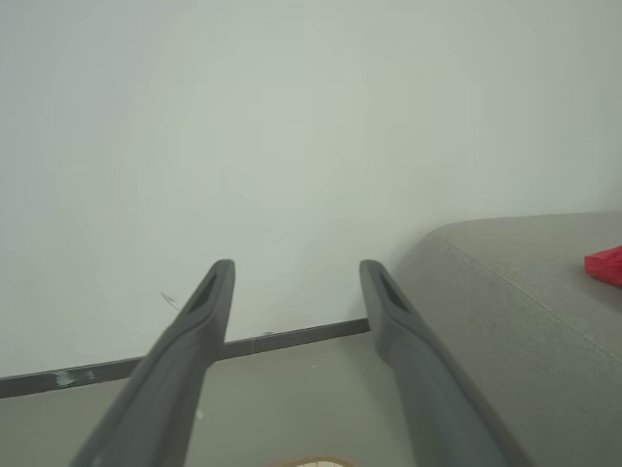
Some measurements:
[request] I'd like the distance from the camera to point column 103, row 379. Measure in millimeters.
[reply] About 588 millimeters from the camera.
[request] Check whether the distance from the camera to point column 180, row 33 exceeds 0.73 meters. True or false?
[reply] false
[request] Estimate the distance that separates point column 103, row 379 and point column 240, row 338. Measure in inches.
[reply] Just about 10.2 inches.
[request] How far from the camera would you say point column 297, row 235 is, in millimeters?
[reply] Approximately 593 millimeters.
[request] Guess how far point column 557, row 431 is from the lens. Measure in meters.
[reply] Close to 0.386 meters.
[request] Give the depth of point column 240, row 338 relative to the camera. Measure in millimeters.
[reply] Point column 240, row 338 sits about 671 millimeters away.
